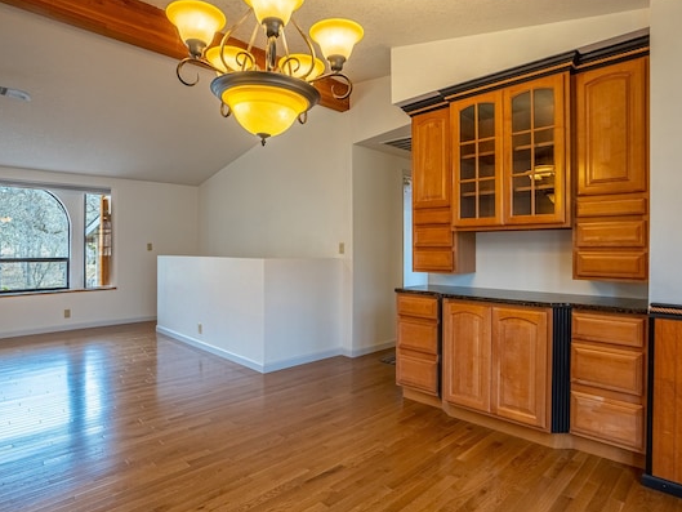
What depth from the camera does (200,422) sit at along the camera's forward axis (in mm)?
2927

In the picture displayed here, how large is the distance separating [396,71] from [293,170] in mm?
2193

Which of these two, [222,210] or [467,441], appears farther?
[222,210]

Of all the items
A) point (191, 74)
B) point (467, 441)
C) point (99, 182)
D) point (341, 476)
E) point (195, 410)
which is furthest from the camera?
point (99, 182)

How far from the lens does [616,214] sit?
2401 millimetres

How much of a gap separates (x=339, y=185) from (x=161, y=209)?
12.4ft

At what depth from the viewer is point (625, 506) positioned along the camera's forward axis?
77.0 inches

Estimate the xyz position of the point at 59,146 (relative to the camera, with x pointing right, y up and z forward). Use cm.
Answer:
(-342, 133, 505)

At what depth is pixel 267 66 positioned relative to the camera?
1.96m

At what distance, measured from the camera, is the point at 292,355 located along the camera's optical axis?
14.2 ft

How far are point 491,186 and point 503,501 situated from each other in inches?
75.0

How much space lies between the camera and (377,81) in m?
4.31

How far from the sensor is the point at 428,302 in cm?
312

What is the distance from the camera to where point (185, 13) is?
175 cm

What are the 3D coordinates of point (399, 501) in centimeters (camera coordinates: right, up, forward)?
(28, -119, 200)

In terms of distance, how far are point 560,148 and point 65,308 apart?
6.54m

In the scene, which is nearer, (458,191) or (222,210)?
(458,191)

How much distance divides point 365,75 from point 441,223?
1.93 meters

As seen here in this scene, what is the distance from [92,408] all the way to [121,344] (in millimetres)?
2193

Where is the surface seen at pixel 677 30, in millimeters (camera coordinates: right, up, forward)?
(1740, 1166, 2140)

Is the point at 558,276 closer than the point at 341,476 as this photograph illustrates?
No

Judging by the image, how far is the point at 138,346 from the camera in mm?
5132

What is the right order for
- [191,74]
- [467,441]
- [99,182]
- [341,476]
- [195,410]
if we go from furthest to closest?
[99,182] → [191,74] → [195,410] → [467,441] → [341,476]
